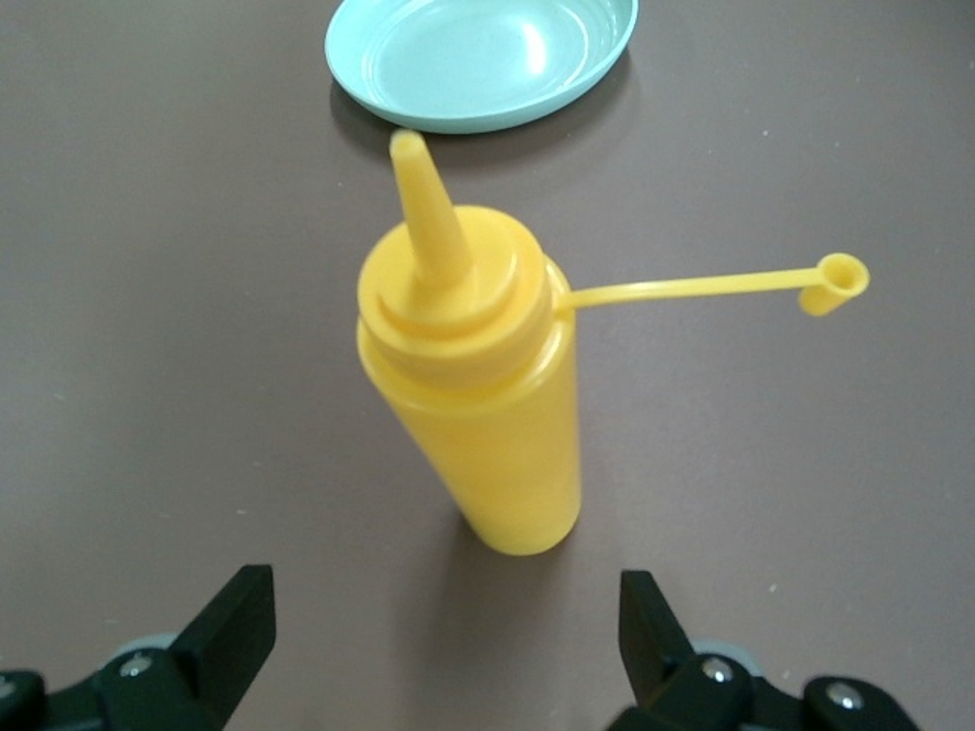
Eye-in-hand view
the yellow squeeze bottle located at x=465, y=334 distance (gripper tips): 9 centimetres
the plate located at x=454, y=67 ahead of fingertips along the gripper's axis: 24 centimetres
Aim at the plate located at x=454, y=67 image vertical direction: Up
